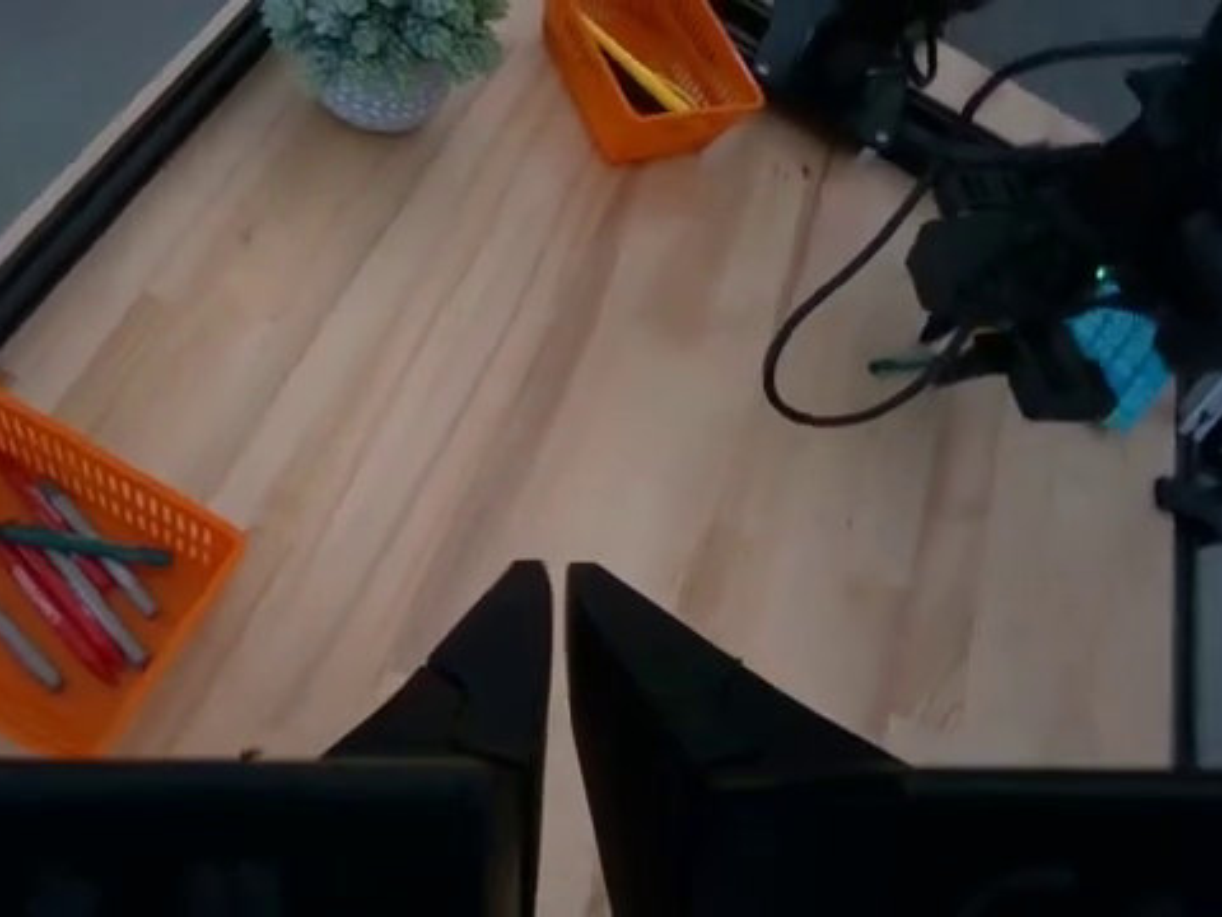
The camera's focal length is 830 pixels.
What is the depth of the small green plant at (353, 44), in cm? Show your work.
True span: about 12.7 cm
Edge pixels: (276, 44), (497, 44)
Span in the image = 497 - 276 = 221 px
Depth = focal length * true span / span in the image = 830 * 12.7 / 221 = 47.7 cm
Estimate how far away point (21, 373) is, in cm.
41.9
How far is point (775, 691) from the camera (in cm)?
7.1
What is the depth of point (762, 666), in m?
0.468
